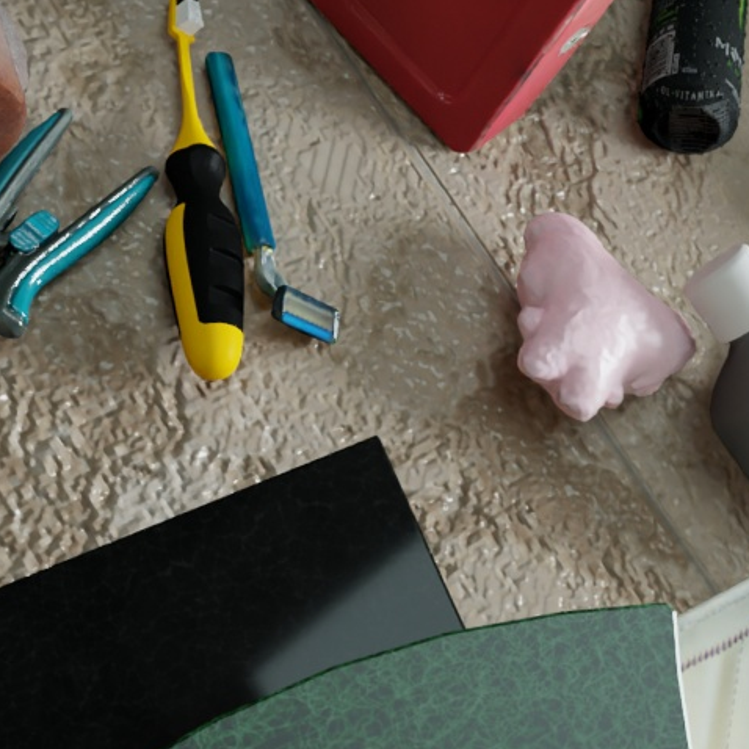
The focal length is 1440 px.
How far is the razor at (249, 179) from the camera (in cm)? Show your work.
Edges: (205, 56), (326, 342)
True size across the line of sight ~ 13.1 cm
Size in pixels = sqrt((326 - 205)**2 + (342 - 56)**2) = 311 px
Distance = focal length * true size / size in pixels = 1440 * 13.1 / 311 = 60.7 cm
